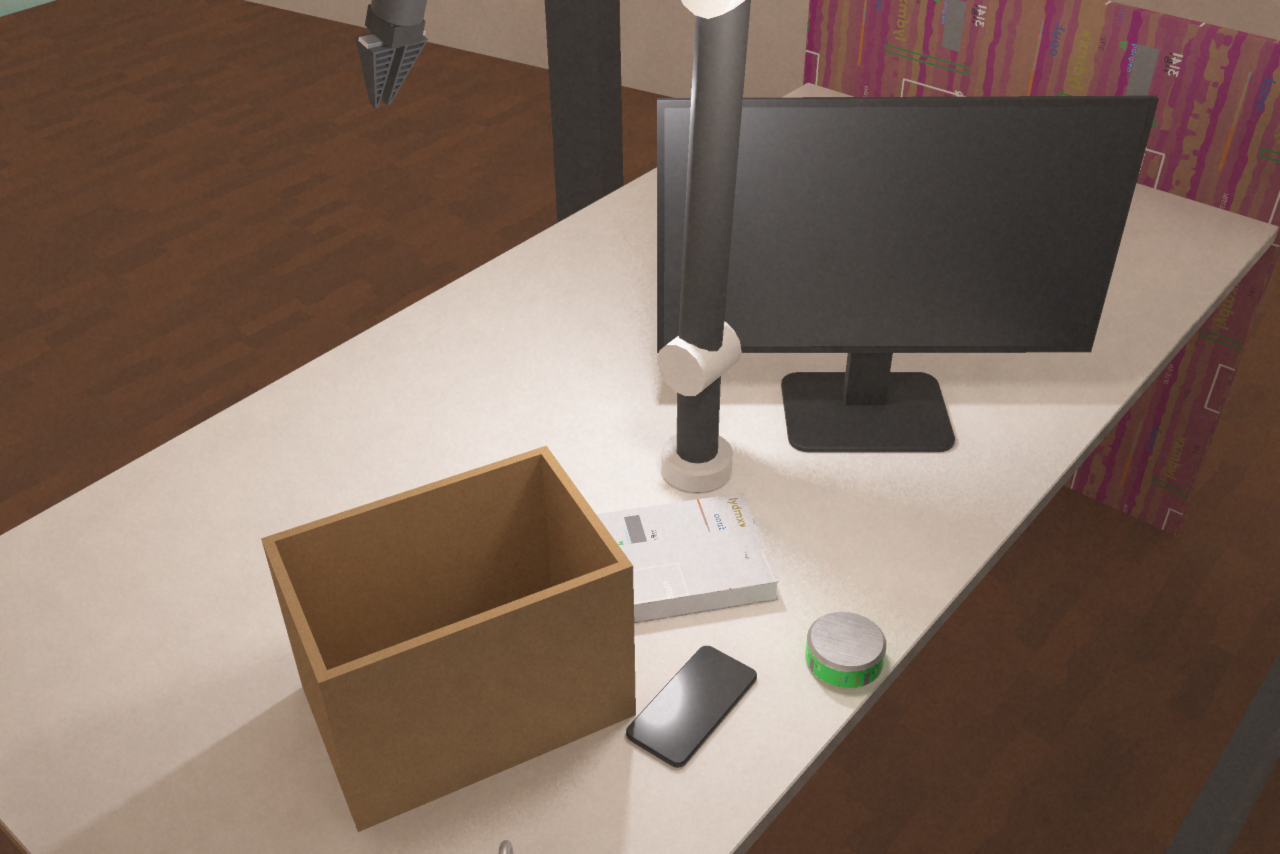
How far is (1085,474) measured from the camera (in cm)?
257.9

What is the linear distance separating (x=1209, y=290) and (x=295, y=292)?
2246mm

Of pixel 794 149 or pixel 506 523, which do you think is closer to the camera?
pixel 506 523

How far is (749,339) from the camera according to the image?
1605 mm

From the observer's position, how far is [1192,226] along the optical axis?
207.4 centimetres

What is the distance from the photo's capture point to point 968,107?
1.402 m

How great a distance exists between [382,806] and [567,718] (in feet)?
0.643

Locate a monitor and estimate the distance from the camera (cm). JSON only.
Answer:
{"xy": [908, 242], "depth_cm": 151.2}

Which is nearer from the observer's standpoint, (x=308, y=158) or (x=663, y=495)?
(x=663, y=495)

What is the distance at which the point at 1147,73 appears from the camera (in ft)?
6.854

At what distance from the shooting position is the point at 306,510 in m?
1.542

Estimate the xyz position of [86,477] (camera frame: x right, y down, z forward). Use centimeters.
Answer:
(-120.3, 11.0, 268.0)

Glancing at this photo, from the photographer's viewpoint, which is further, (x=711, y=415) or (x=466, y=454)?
(x=466, y=454)

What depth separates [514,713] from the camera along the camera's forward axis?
119.3 cm

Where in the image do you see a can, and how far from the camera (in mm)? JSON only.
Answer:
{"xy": [845, 649], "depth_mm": 1311}

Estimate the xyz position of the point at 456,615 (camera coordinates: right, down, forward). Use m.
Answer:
(-0.202, 0.208, 1.357)

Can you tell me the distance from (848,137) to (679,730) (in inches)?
27.39

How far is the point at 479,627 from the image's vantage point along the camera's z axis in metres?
1.101

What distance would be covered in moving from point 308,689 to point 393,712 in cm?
15.5
